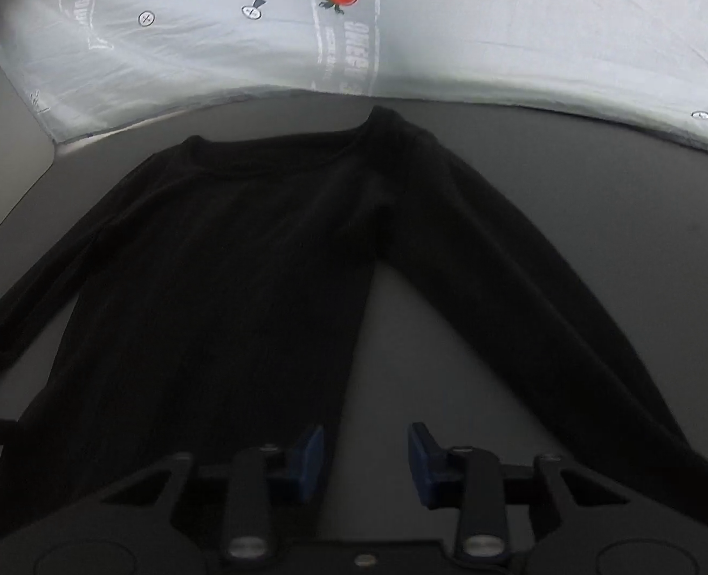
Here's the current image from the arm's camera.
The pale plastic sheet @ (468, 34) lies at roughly 40.1 cm from the camera.
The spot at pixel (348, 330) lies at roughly 26.0 cm from the camera.
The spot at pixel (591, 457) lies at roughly 18.2 cm from the camera.
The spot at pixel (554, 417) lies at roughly 20.1 cm from the camera.
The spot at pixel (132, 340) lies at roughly 27.7 cm from the camera.
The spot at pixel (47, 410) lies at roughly 23.9 cm from the camera.
